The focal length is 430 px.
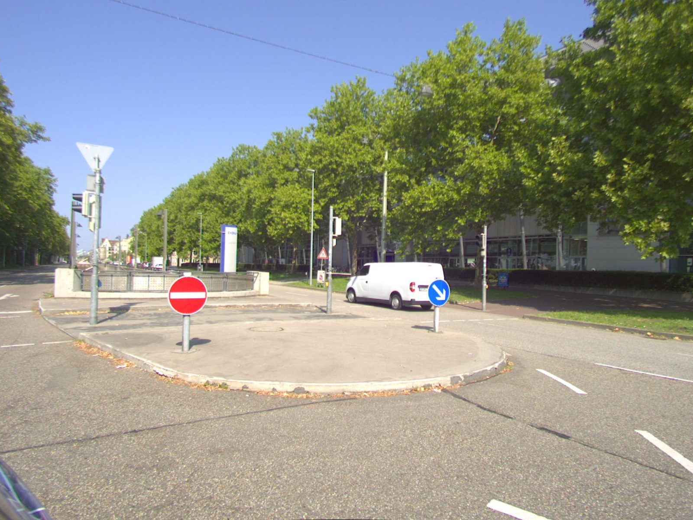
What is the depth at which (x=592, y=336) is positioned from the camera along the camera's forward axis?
38.7 feet

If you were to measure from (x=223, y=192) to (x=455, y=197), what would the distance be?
3988 cm

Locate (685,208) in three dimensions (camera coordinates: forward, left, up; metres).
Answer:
(14.54, -11.36, 1.68)

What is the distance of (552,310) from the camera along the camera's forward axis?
1891 centimetres

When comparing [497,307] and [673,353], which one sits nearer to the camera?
[673,353]

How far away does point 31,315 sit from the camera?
1298 cm

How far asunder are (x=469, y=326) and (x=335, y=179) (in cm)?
2519

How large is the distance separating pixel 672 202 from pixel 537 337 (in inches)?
306

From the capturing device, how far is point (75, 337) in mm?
9064

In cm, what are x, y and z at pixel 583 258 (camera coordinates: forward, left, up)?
(4084, -2229, 13)

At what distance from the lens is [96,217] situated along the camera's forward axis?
10.6m

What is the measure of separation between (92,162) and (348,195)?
26.7 metres

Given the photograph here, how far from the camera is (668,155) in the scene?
16.2m

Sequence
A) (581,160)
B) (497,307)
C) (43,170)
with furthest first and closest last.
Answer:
(43,170)
(497,307)
(581,160)

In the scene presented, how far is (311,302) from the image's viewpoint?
20.4 m

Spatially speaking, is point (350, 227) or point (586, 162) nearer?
point (586, 162)

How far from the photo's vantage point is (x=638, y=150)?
1493 cm

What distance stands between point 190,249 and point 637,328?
229 ft

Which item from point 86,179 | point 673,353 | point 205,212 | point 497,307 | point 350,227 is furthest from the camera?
point 205,212

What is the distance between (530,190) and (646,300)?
9.84 m

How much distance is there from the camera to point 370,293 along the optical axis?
1864cm

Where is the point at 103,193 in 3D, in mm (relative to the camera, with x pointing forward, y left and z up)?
(10917, 6178, 1653)

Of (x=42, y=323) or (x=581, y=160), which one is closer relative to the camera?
(x=42, y=323)
